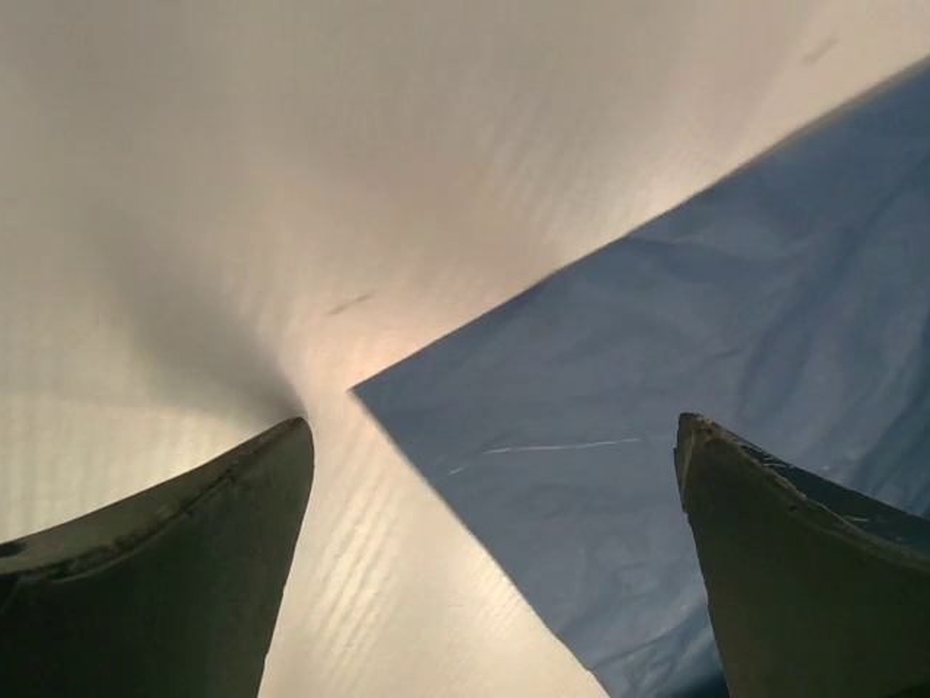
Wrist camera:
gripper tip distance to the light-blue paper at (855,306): 12.5 centimetres
